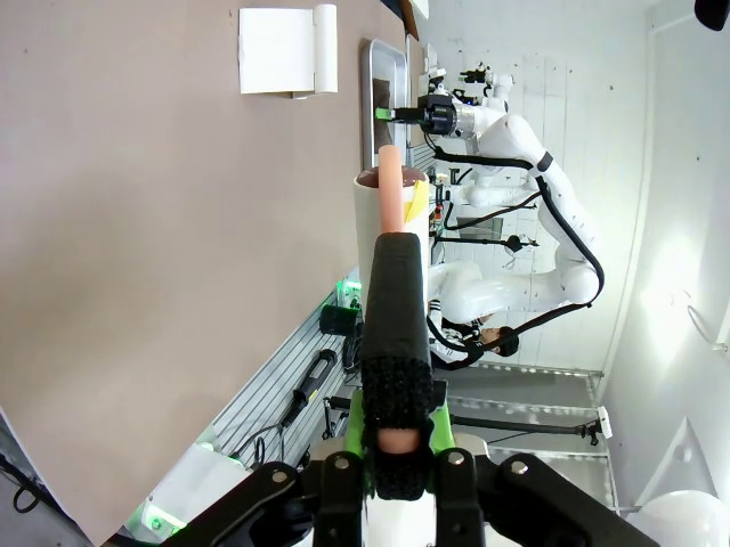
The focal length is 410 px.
1. Roughly how far is the point at column 656, row 374 from the point at column 66, row 138 in the actual scene (meters)? A rough figure will do. Leave out the unit.
3.5
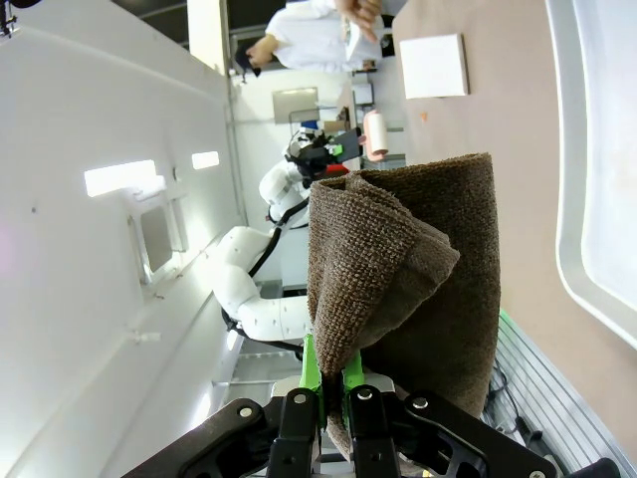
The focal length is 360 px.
2. Roughly how far is the point at column 228, row 54 from the point at column 558, row 339 in the actual scene (meters)? A rough figure will do. Leave out the unit.
6.0
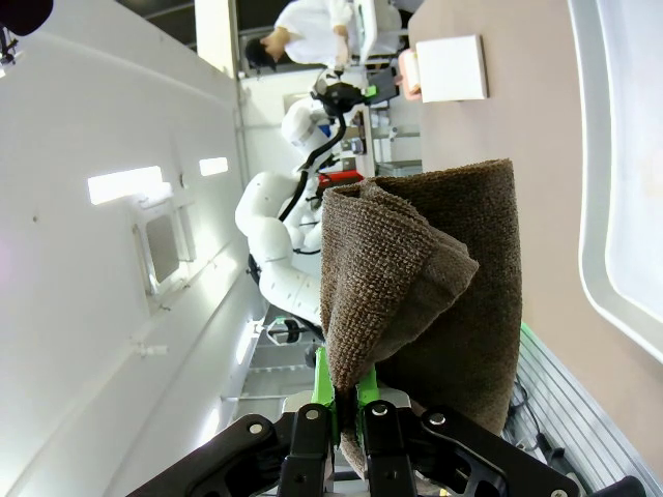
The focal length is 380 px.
3. Roughly how far is the point at column 272, row 158 from the point at column 66, row 326 in the actual scene (meters)? A rough figure will do. Leave out the unit.
4.1
